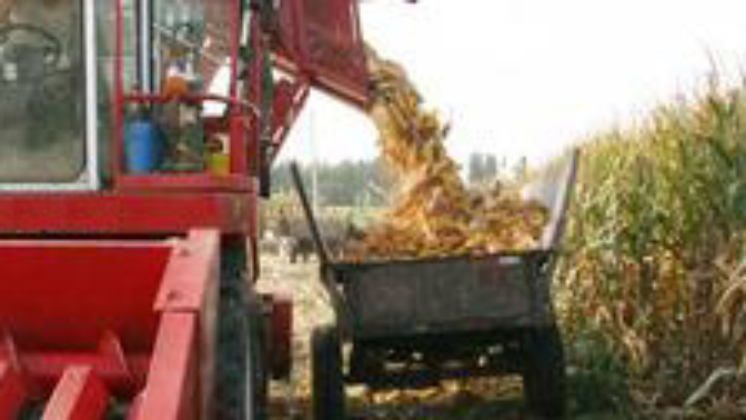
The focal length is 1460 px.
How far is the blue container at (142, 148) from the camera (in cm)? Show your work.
Opposite edges: (142, 113), (142, 174)
Actual size ≈ 21.0 cm
Size in pixels = 174 − 113 = 61 px
Distance from the camera = focal length × actual size / size in pixels = 1460 × 21.0 / 61 = 502.6 cm
